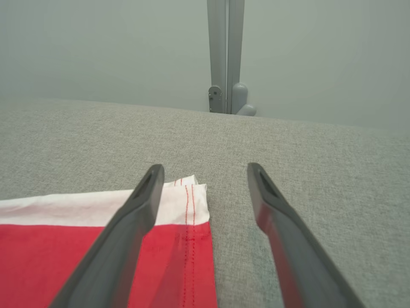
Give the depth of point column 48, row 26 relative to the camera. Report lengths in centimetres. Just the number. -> 42.9
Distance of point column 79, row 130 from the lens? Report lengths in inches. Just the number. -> 9.3
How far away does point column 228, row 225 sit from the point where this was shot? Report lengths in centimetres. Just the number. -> 15.0
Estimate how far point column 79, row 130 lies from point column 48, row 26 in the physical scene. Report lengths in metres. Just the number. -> 0.372
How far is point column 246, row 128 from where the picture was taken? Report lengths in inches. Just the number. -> 8.9
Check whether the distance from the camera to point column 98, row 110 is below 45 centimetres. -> yes
